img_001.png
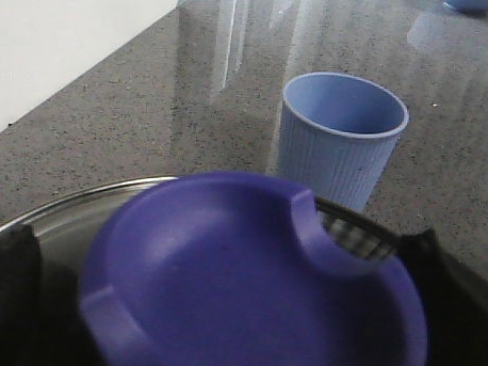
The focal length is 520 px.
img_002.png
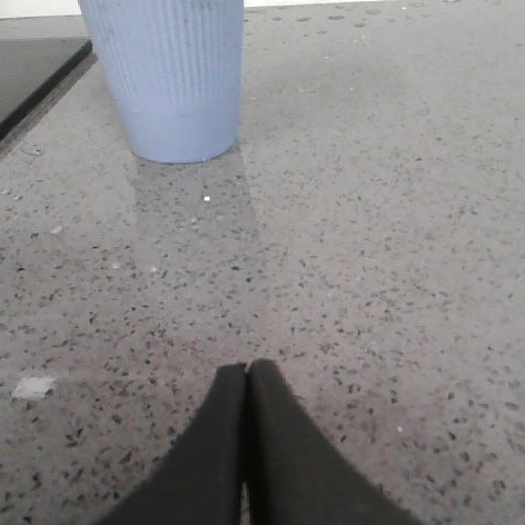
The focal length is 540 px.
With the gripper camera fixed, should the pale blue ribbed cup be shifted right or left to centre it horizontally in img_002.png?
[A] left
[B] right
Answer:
B
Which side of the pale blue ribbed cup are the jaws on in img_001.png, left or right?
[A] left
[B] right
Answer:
A
